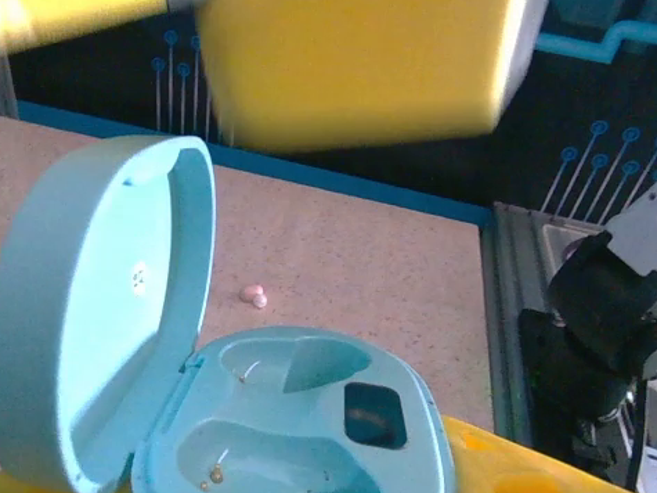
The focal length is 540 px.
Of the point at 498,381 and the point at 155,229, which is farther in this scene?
the point at 498,381

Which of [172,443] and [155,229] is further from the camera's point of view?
[155,229]

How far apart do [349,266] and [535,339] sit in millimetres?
193

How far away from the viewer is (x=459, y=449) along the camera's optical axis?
75 millimetres

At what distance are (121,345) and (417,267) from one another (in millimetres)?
524

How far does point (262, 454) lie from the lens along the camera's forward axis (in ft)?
0.224

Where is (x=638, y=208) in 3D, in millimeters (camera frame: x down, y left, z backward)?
(-25, -206, -373)

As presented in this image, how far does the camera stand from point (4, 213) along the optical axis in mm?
544

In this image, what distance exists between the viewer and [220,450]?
0.224 feet

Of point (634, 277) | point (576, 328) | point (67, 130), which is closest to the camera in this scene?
point (634, 277)

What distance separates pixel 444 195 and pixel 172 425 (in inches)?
27.37

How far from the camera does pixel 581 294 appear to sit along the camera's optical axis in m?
0.391

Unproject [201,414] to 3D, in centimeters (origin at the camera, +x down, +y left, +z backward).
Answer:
(2.2, 1.7, -7.0)

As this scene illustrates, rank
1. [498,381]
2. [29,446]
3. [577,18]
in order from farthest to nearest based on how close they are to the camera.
[577,18] > [498,381] > [29,446]

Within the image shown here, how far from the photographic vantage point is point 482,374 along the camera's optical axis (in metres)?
0.478

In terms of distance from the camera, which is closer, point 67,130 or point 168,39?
point 168,39

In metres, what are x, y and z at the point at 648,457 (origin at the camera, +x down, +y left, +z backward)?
(0.167, -0.252, -0.440)

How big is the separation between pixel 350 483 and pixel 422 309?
0.479 meters

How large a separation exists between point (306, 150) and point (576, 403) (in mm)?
453

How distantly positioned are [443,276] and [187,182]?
0.516m

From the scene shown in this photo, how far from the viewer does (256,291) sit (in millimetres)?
498

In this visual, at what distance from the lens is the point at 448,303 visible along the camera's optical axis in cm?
54.8

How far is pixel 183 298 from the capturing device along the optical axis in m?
0.097
